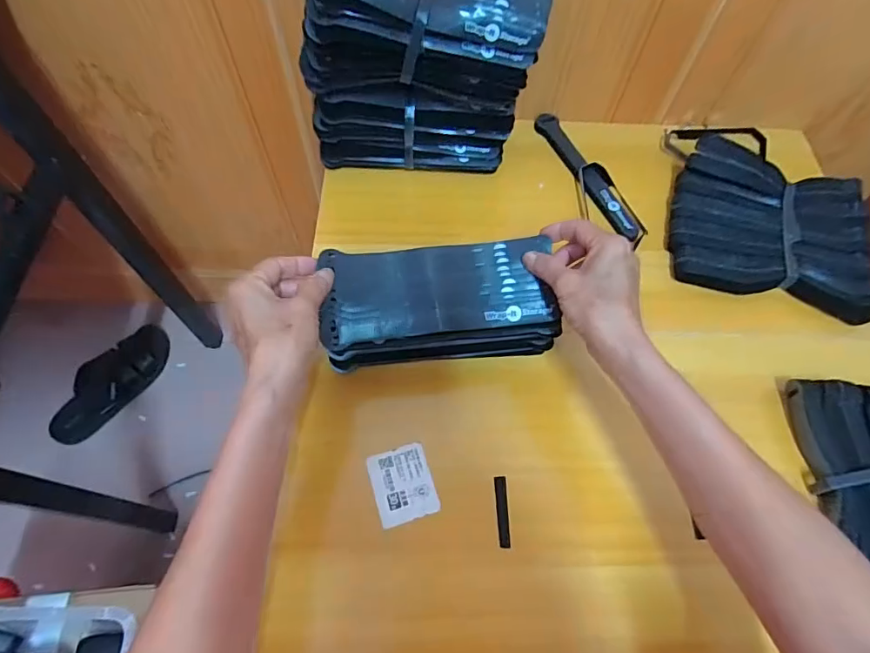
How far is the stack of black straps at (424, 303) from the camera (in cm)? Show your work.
Edges: (319, 314), (556, 298)
Real size ≈ 20.8 cm
Size in the image = √((556 − 319)² + (314 − 298)²) = 238 px
Focal length ≈ 480 px
Distance = focal length × real size / size in the image = 480 × 20.8 / 238 = 41.9 cm
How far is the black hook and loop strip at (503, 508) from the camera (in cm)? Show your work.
Edges: (499, 476), (505, 549)
Real size ≈ 6.0 cm
Size in the image = √((505 − 499)² + (549 − 476)²) = 73 px
Distance = focal length × real size / size in the image = 480 × 6.0 / 73 = 39.5 cm
